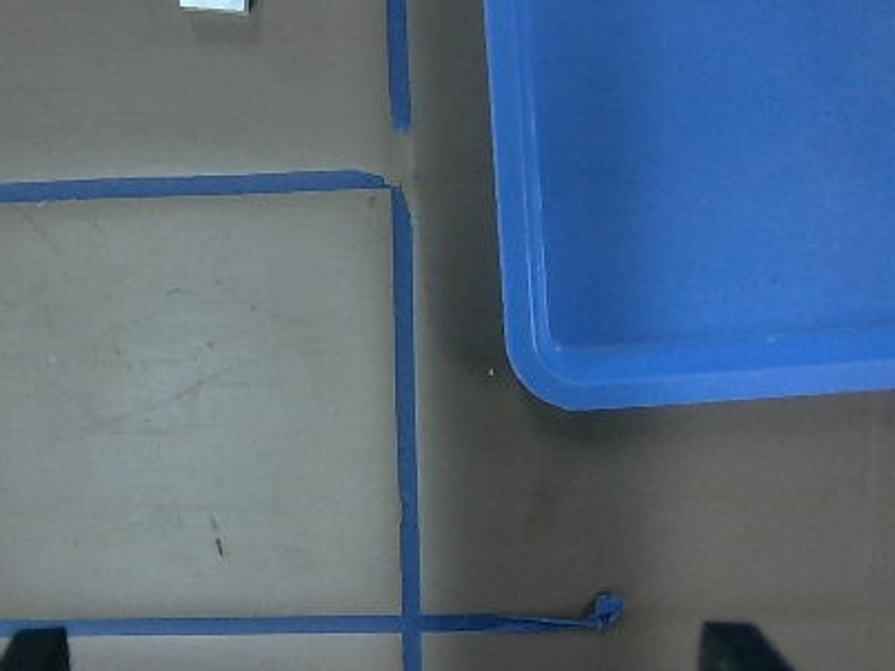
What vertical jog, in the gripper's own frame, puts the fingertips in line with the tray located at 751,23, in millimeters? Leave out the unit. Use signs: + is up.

136

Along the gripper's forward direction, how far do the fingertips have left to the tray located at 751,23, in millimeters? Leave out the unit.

361

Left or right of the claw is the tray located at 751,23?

right

